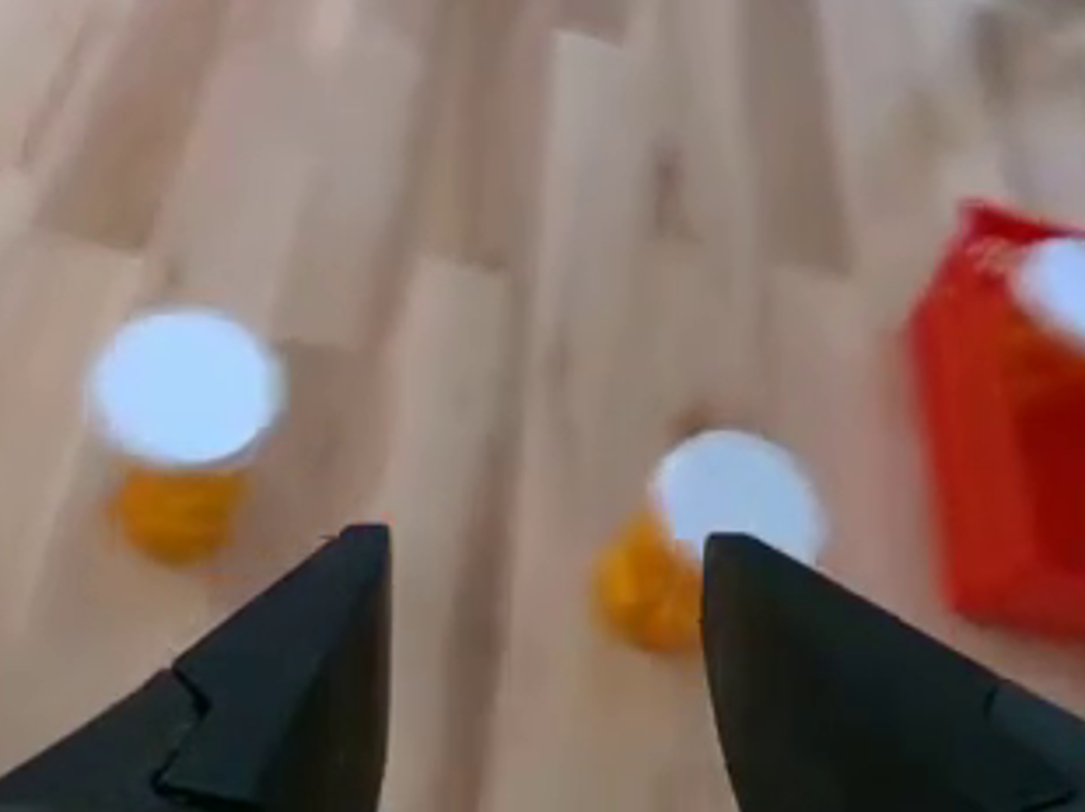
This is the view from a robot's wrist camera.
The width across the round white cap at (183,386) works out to 1.8 inches.
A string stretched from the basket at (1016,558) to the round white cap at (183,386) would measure 10.1 inches.
